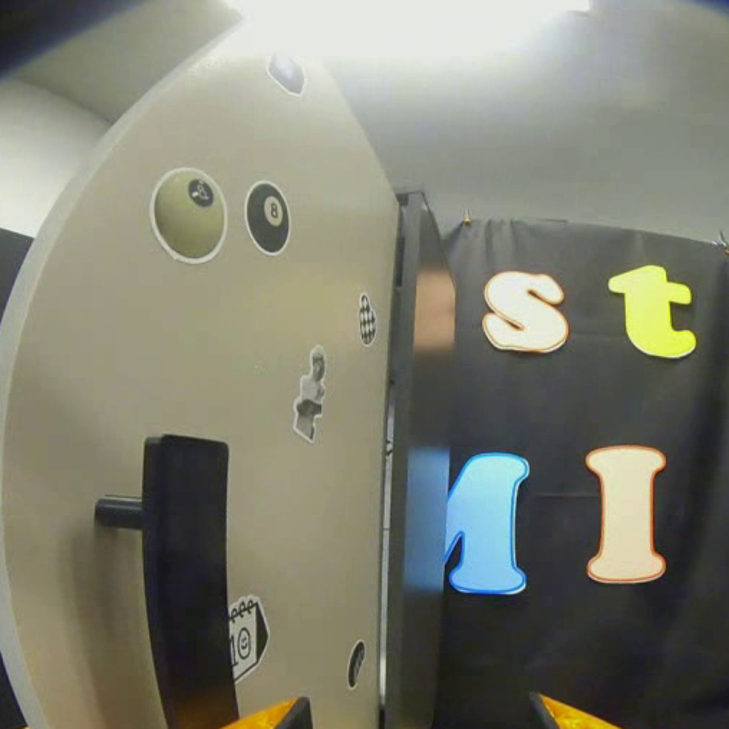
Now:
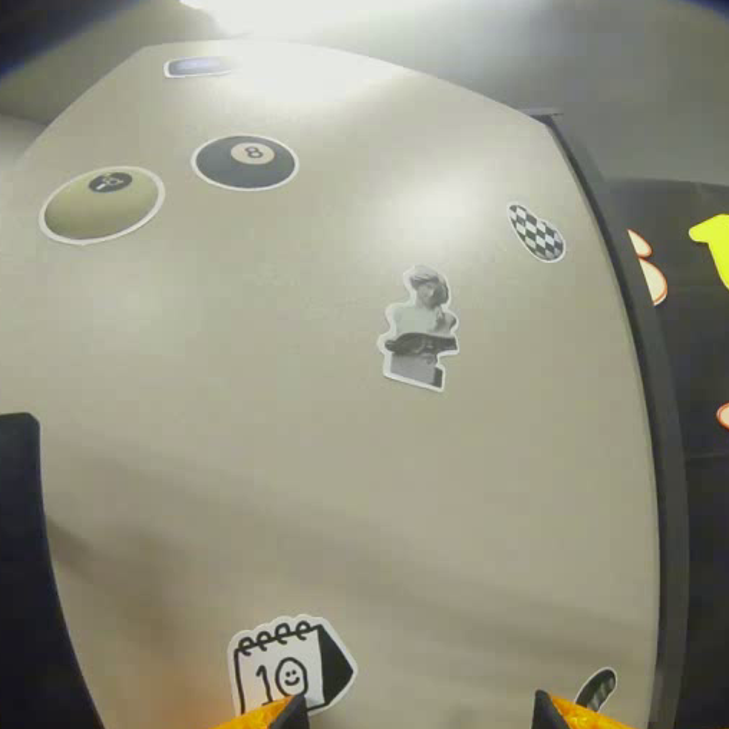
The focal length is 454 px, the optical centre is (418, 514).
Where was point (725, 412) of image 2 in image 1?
[594, 457]
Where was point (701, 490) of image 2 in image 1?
[551, 525]
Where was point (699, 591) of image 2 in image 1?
[539, 616]
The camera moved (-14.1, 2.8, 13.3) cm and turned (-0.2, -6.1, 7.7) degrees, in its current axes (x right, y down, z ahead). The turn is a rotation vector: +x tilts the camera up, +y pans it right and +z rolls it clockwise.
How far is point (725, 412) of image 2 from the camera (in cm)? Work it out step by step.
In image 1: (594, 457)
Lens distortion: too large to triangulate
Estimated depth ≈ 65.6 cm
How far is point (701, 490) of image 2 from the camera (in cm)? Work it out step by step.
In image 1: (551, 525)
Lens distortion: too large to triangulate
Estimated depth ≈ 67.1 cm
